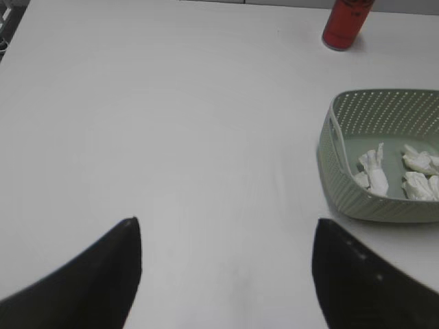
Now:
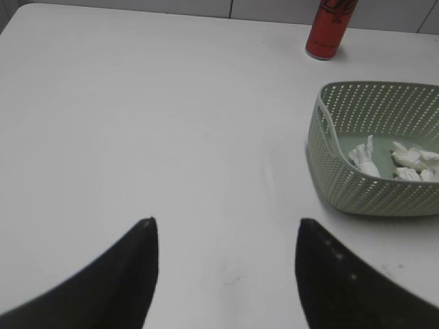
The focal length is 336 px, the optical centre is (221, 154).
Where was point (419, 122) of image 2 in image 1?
[432, 125]
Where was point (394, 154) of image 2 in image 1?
[404, 157]
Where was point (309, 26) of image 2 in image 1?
[328, 11]
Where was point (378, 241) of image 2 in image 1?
[381, 246]
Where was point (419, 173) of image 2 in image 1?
[428, 177]
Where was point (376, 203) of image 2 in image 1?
[382, 214]
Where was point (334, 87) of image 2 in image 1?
[347, 95]
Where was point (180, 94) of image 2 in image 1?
[195, 94]
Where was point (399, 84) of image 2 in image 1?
[413, 91]
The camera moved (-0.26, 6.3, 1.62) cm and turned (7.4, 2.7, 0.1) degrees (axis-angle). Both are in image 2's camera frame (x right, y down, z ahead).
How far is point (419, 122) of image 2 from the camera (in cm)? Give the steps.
Same point in image 1: (432, 125)
Lens distortion: small
Without the rotation = (432, 125) rotated by (-7.4, -2.7, -0.1) degrees = (410, 168)
Disparity in y = 168 - 122 = 46 px
Pixels from centre = 168 - 154 = 14 px
Depth = (focal length * move down - pixels from centre * move ahead) / disparity = (336 * 6.3 - 14 * 1.62) / 46 = (2116.8 - 22.68) / 46 = 2094.12 / 46 = 45.5 cm
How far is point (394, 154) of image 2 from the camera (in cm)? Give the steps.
Same point in image 1: (404, 157)
Lens distortion: small
Without the rotation = (404, 157) rotated by (-7.4, -2.7, -0.1) degrees = (386, 200)
Disparity in y = 200 - 154 = 46 px
Pixels from centre = 200 - 154 = 46 px
Depth = (focal length * move down - pixels from centre * move ahead) / disparity = (336 * 6.3 - 46 * 1.62) / 46 = (2116.8 - 74.52) / 46 = 2042.28 / 46 = 44.4 cm
